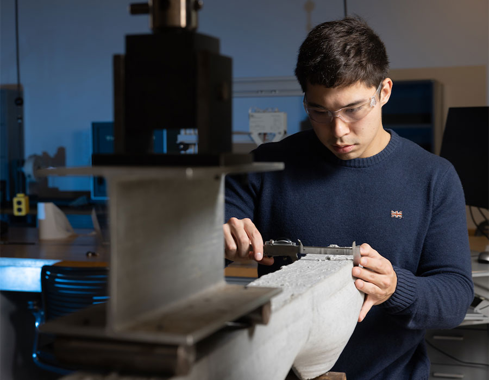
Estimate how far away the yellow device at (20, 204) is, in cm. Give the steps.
Endpoints: (21, 193), (21, 216)
Real size ≈ 17.2 cm
Apparent size = 216 - 193 = 23 px
Focal length ≈ 560 px
Distance = focal length · real size / apparent size = 560 · 17.2 / 23 = 418.8 cm
